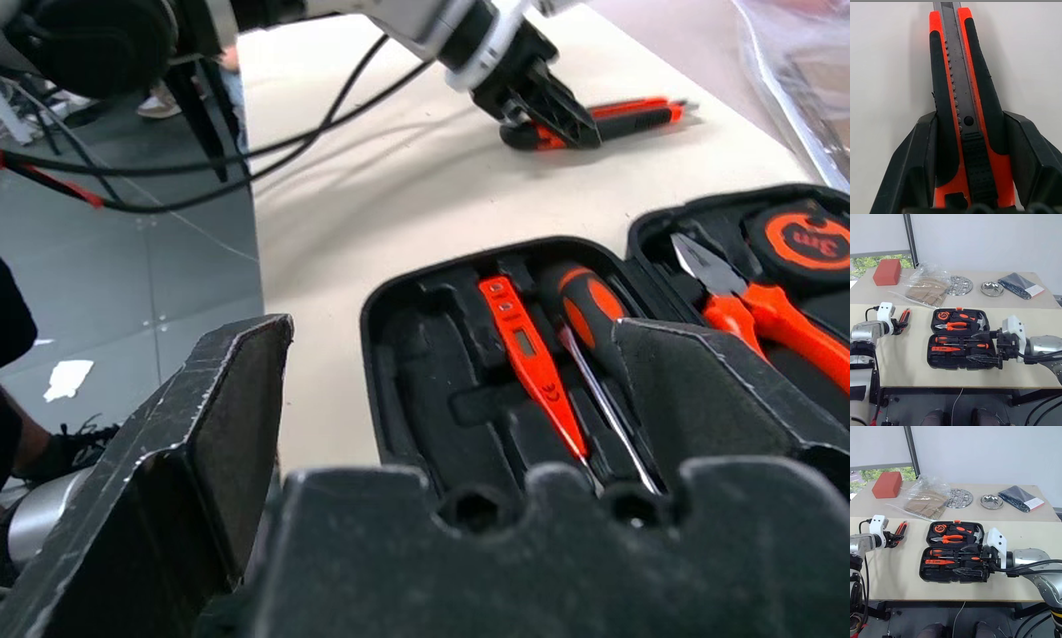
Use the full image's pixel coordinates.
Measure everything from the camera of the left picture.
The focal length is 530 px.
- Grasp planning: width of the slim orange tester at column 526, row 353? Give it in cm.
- 1.8 centimetres.
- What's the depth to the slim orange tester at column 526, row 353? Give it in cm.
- 24.4 centimetres.
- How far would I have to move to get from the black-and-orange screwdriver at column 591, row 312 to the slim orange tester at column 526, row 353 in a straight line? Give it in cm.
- 3.9 centimetres.
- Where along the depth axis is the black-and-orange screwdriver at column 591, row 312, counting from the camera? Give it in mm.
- 252 millimetres.
